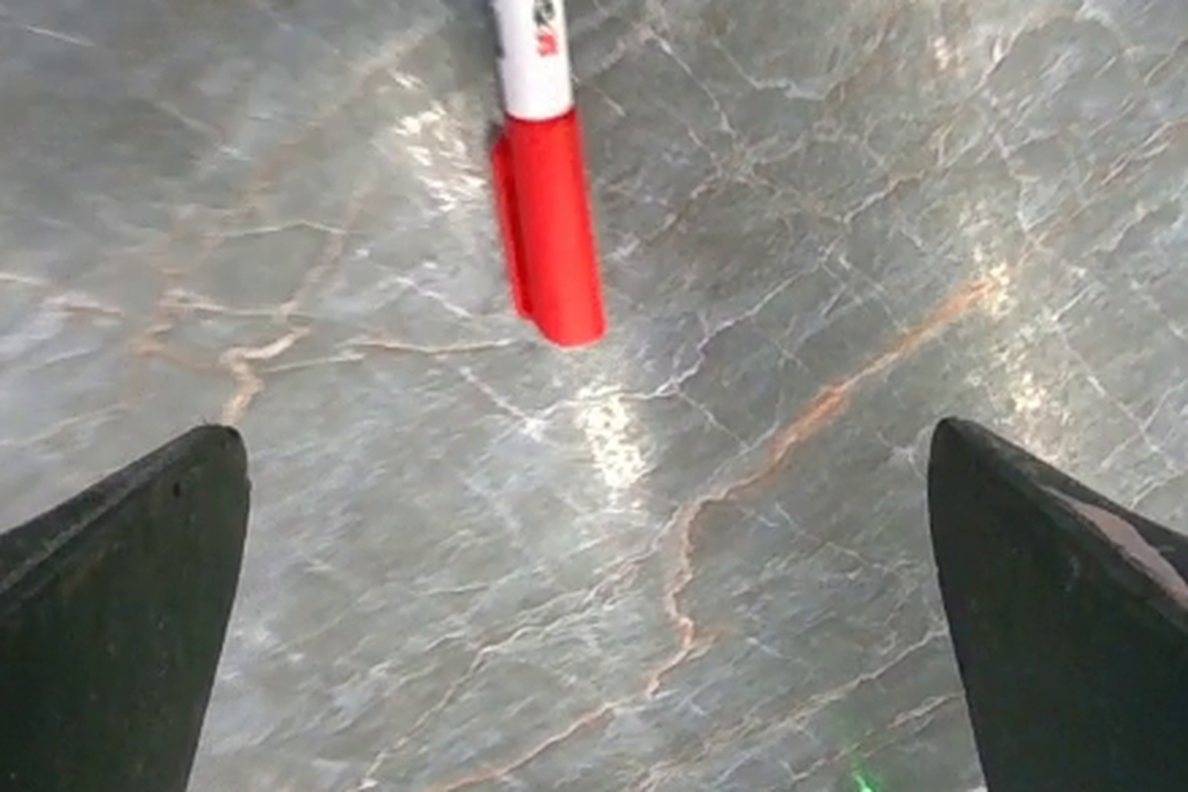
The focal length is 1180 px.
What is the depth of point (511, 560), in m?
0.235
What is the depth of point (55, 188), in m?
0.173
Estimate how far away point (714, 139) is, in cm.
19.1
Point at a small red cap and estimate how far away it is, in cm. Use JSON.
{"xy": [535, 147], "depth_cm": 17.6}
